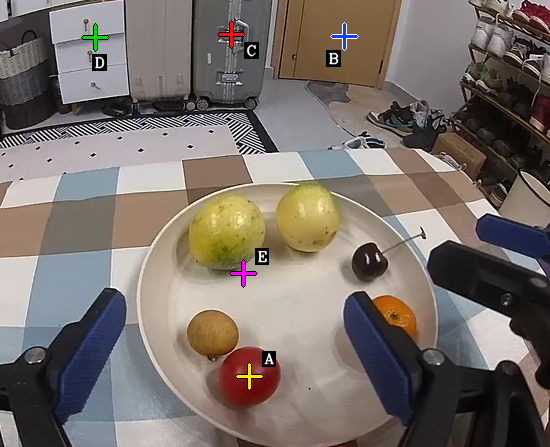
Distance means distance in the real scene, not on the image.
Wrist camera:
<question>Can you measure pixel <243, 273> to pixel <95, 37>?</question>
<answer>177.9cm</answer>
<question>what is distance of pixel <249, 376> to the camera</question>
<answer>17.8cm</answer>
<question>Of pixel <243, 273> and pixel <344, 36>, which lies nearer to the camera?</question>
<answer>pixel <243, 273></answer>
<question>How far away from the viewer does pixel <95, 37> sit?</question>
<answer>127.4cm</answer>
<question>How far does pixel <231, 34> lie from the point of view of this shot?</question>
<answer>151.3cm</answer>
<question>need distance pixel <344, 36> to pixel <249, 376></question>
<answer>303.7cm</answer>
